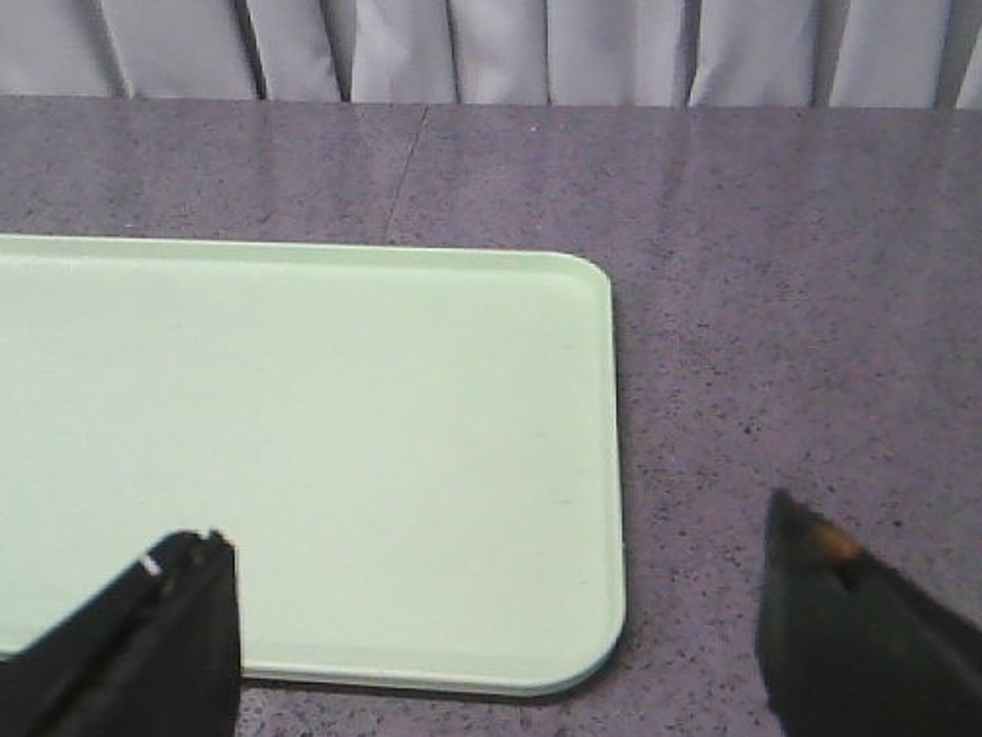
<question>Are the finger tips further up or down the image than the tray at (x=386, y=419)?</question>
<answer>down</answer>
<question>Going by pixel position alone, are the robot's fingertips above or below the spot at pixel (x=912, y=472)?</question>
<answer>below</answer>
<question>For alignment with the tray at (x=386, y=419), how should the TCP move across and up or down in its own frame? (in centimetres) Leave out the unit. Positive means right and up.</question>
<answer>(-4.3, -11.5)</answer>
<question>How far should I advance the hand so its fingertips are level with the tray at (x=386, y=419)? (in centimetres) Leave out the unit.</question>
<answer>28.4</answer>
